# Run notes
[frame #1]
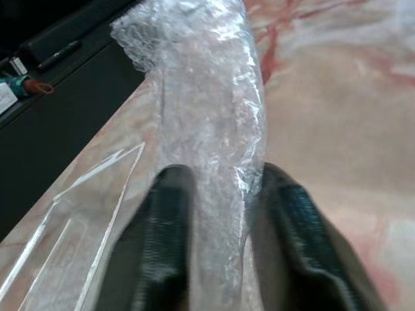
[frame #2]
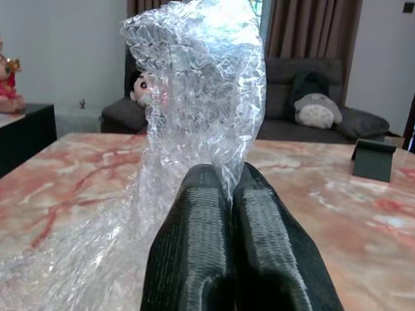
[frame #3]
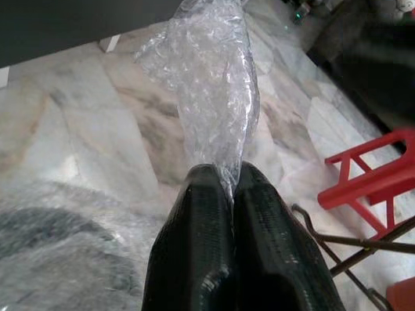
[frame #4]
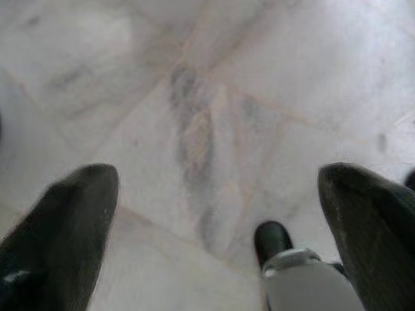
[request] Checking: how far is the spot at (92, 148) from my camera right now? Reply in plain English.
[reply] It's about 68.8 cm away.
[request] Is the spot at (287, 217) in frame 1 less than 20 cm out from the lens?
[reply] Yes
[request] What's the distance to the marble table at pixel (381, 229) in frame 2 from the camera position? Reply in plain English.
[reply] The marble table at pixel (381, 229) in frame 2 sits about 44.2 cm away.
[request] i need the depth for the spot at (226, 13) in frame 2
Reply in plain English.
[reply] It's roughly 12.0 cm from the lens.
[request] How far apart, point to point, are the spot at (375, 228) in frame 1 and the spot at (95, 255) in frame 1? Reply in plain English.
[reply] It's about 16.4 cm.
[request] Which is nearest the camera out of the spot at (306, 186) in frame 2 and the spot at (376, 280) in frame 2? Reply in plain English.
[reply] Looks like the spot at (376, 280) in frame 2.
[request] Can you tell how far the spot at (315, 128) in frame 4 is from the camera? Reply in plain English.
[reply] About 63.1 cm from the camera.
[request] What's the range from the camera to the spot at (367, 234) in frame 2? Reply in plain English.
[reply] Close to 42.9 cm.
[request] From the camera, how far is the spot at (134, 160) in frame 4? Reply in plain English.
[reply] Estimated at 67.0 cm.
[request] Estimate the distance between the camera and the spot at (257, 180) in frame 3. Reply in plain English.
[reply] 8.0 cm.
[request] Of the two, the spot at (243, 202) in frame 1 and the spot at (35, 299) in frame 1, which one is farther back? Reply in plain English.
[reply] I'd go with the spot at (35, 299) in frame 1.
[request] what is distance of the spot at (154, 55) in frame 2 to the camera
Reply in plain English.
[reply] Around 13.3 cm.
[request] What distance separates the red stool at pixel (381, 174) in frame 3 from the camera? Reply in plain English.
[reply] Close to 113.0 cm.
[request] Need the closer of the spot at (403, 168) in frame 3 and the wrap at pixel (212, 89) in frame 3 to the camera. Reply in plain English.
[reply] The wrap at pixel (212, 89) in frame 3, by the look of it.
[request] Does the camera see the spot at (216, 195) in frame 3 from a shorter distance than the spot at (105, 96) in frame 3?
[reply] Yes
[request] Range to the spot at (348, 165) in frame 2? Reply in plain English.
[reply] Close to 68.5 cm.
